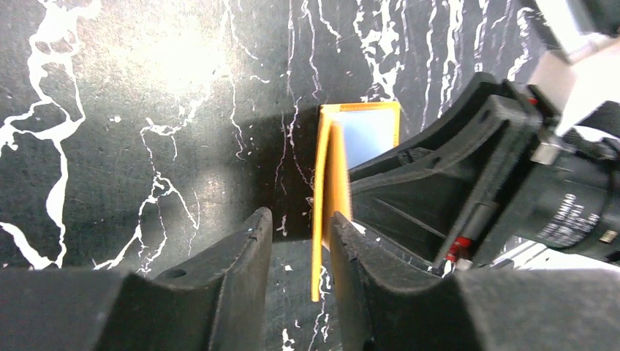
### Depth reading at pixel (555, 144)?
About 12.8 cm from the camera.

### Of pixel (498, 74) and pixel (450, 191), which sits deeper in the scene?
Farther: pixel (498, 74)

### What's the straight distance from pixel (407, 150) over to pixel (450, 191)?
My estimate is 4.5 cm.

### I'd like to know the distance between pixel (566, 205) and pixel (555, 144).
Approximately 4.4 cm.

